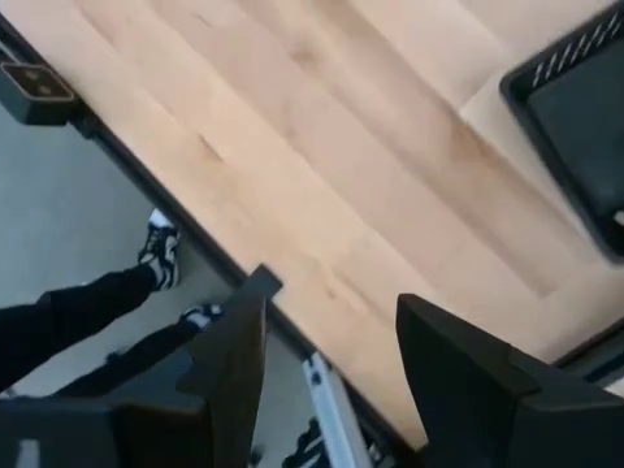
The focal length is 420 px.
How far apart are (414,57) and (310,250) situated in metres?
0.15

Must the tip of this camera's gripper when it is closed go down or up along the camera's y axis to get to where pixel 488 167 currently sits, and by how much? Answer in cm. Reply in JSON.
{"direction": "up", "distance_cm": 6.3}

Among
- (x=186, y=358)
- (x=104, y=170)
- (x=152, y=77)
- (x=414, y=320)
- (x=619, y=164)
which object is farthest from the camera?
(x=104, y=170)

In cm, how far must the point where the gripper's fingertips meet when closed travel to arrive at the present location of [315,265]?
21.9

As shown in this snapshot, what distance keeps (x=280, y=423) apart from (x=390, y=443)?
44.79 inches

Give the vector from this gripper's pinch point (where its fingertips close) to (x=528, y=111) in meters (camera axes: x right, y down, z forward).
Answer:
(0.120, -0.091, 0.141)

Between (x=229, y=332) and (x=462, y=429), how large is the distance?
1.79 inches

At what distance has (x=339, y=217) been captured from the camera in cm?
31.3

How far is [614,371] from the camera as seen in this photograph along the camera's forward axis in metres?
0.26

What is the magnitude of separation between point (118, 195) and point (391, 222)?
1.27 metres

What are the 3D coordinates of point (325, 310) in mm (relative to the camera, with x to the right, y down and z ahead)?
(10, 60, 333)

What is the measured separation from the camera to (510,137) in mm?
268

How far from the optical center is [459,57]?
10.51 inches

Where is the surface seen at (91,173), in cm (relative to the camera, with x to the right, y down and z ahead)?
(-73.4, -20.1, 137.1)

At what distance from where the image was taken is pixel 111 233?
4.586 feet

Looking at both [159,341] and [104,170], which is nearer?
[159,341]

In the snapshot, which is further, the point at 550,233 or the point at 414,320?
the point at 550,233

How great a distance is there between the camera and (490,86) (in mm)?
265

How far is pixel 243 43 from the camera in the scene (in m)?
0.31

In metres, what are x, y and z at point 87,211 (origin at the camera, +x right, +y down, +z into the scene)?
(-0.769, -0.077, 1.410)

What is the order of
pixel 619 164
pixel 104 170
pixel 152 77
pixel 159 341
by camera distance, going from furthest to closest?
pixel 104 170, pixel 159 341, pixel 152 77, pixel 619 164

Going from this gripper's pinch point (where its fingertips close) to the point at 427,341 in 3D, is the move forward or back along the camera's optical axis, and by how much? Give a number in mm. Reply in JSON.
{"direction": "back", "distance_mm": 22}

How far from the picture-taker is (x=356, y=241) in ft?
1.03

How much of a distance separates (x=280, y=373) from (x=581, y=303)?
3.777ft

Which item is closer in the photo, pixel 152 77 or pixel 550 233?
pixel 550 233

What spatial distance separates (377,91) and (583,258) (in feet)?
0.56

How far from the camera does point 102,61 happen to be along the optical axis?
35.0 centimetres
